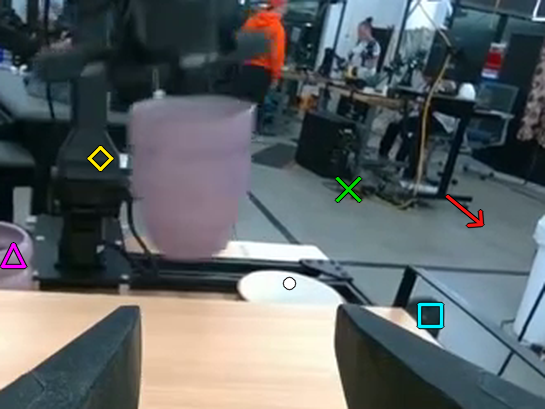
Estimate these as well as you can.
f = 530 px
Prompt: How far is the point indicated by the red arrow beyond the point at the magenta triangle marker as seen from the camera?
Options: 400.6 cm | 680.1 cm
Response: 400.6 cm

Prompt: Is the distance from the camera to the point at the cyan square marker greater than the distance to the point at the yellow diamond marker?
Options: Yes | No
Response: Yes

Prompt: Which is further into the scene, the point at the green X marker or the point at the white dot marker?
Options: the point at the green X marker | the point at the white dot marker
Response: the point at the green X marker

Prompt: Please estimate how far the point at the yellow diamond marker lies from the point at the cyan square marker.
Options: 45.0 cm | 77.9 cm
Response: 45.0 cm

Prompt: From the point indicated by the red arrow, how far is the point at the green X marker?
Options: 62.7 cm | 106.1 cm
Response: 106.1 cm

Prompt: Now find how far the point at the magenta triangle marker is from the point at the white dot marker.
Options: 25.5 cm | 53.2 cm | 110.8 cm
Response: 25.5 cm

